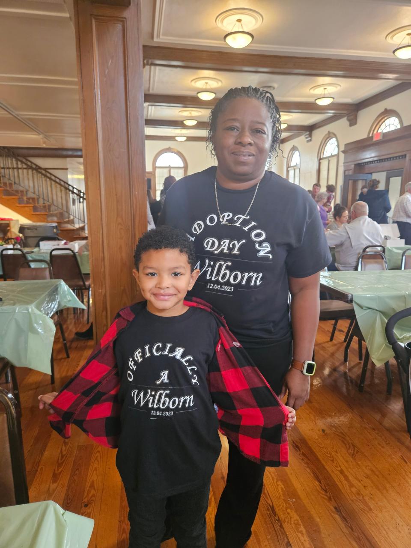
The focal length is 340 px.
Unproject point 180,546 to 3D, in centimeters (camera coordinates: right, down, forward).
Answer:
(-8, 86, 108)

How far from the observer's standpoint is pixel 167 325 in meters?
0.95

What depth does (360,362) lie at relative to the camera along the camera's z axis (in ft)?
9.60

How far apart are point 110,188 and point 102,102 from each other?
13.7 inches

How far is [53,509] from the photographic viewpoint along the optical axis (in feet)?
1.89

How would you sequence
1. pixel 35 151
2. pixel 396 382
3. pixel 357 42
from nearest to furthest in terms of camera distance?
1. pixel 396 382
2. pixel 357 42
3. pixel 35 151

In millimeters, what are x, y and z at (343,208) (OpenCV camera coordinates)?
(1821, -867, 4531)

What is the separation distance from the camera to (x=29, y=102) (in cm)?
609

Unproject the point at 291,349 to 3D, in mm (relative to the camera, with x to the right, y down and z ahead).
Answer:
(281, 246, 1126)

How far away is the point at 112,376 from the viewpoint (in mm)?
1009

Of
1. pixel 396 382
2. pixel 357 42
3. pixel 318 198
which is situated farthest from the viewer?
pixel 318 198

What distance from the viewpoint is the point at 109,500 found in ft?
5.08

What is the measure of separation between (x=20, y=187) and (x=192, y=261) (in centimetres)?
1129

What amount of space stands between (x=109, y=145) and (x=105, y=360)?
36.9 inches

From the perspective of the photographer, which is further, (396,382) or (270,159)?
(396,382)

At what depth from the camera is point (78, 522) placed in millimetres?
580

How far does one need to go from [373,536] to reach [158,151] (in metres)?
11.2

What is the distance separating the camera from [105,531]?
1391mm

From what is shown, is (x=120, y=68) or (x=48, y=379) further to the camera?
(x=48, y=379)

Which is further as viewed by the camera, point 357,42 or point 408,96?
point 408,96

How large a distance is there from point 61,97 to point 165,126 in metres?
3.30

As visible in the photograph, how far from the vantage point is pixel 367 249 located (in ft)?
12.2

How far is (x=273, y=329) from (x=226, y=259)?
0.26m
